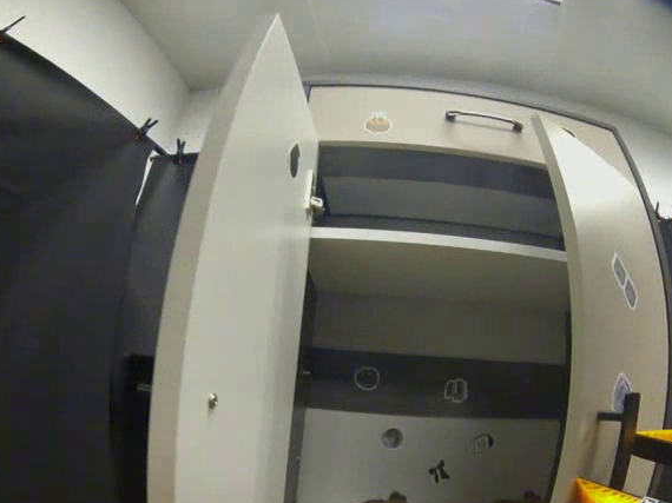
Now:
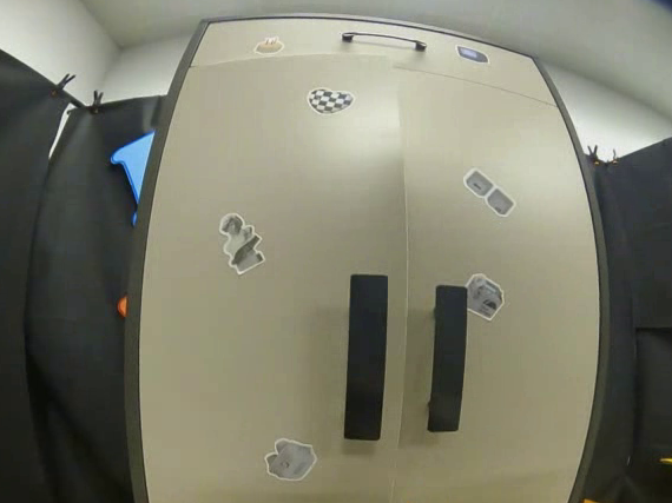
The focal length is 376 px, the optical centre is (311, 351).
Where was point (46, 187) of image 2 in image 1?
[134, 237]
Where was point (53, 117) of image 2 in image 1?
[137, 163]
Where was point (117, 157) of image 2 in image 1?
hidden
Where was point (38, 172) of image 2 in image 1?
[124, 220]
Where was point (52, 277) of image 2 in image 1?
[140, 328]
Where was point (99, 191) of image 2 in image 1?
hidden
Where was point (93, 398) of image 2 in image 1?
hidden
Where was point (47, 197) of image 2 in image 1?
[135, 248]
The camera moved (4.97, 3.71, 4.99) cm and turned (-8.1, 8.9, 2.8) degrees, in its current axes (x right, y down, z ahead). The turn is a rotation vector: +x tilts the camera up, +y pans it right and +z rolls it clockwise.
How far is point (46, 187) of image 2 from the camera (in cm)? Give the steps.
Same point in image 1: (134, 237)
Lens distortion: too large to triangulate
Depth by eye ≈ 65.3 cm
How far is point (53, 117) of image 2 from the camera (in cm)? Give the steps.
Same point in image 1: (137, 163)
Lens distortion: too large to triangulate
Depth by eye ≈ 58.6 cm
